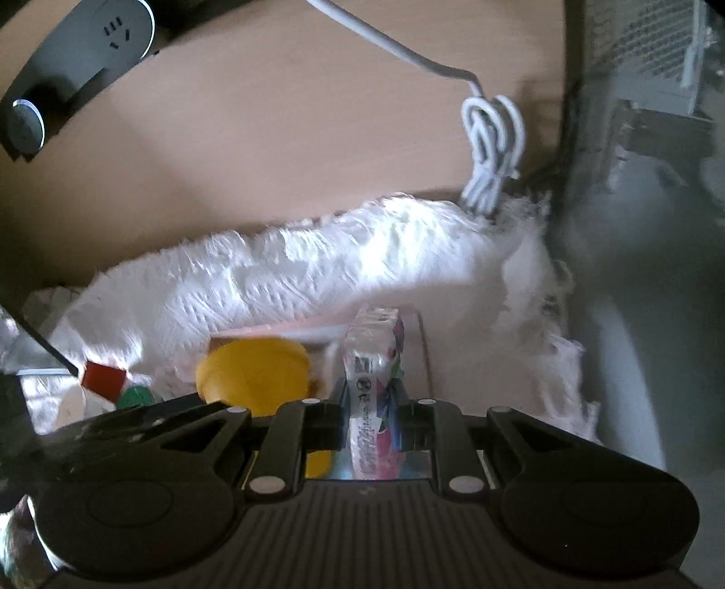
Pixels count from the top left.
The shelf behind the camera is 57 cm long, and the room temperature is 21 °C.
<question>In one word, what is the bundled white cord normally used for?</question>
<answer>connecting</answer>
<question>In terms of depth, which comes first from the camera: point [133, 195] or the colourful tissue pack at [373, 362]?</question>
<answer>the colourful tissue pack at [373, 362]</answer>
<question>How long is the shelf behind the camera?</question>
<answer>57 cm</answer>
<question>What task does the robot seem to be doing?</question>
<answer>picking up or placing a small packet</answer>
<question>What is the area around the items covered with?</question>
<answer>It is covered with crinkled, translucent white plastic.</answer>
